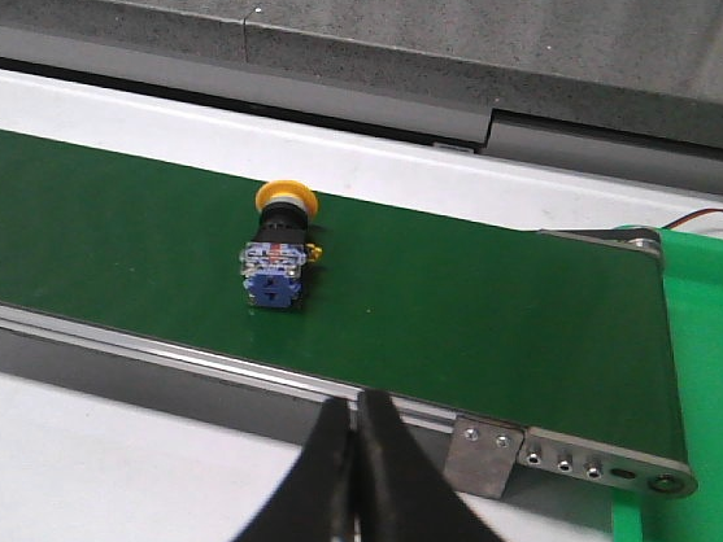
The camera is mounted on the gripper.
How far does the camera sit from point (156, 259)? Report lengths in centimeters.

Estimated at 37.4 centimeters.

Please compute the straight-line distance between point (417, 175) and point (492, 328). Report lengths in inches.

approx 9.5 inches

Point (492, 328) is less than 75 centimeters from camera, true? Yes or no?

Yes.

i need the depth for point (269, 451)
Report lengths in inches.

I'd estimate 14.6 inches.

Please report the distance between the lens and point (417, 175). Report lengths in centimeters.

About 56.7 centimeters.

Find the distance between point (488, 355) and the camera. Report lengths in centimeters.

34.2 centimeters or so.

